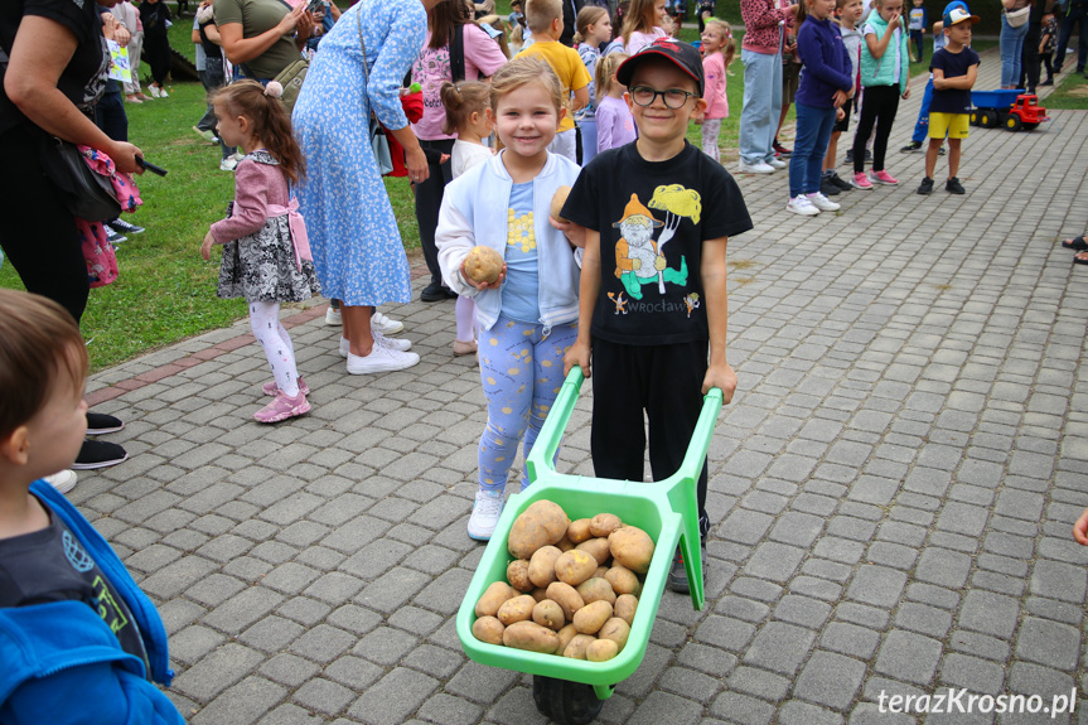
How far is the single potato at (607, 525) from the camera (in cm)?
242.4
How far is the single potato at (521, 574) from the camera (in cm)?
233.4
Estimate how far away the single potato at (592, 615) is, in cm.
219.9
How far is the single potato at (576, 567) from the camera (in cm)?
231.1
